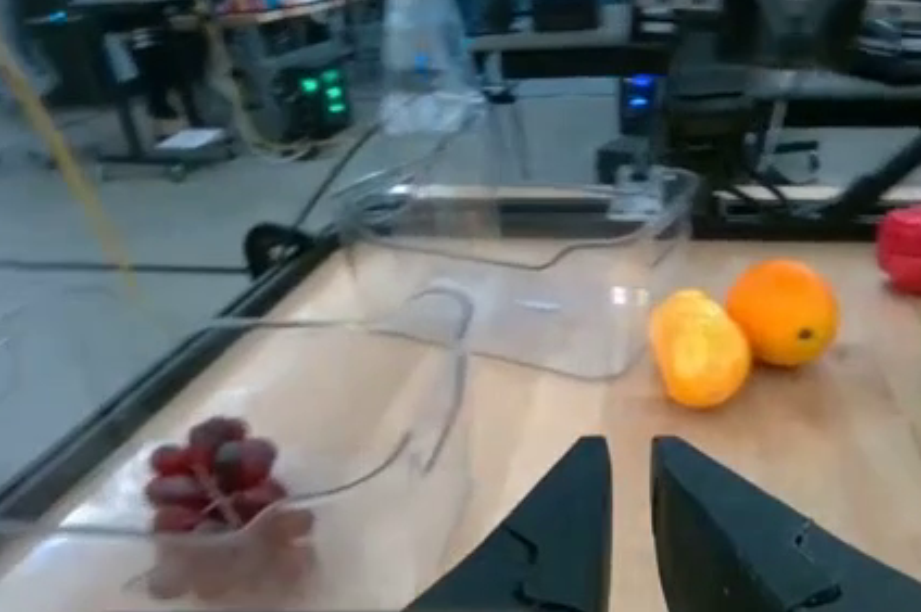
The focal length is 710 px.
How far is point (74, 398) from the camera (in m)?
0.412
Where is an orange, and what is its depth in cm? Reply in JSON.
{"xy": [783, 307], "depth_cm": 44.9}
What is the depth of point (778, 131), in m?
1.032
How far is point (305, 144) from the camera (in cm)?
410.7
